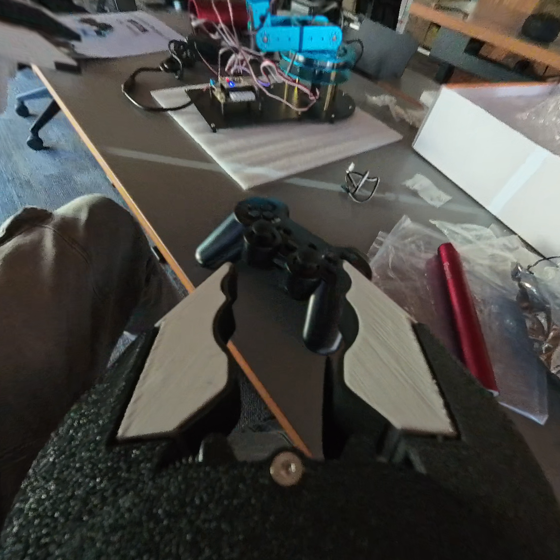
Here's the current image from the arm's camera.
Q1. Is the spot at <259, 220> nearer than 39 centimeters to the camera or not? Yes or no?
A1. yes

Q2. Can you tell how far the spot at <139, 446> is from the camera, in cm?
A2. 5.9 centimeters

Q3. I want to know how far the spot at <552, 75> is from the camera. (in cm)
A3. 100.6 centimeters

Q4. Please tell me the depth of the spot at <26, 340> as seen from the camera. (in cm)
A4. 33.2 centimeters

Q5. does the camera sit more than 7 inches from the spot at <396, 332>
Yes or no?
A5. no

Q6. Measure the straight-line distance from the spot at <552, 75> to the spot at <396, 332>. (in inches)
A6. 60.6 inches

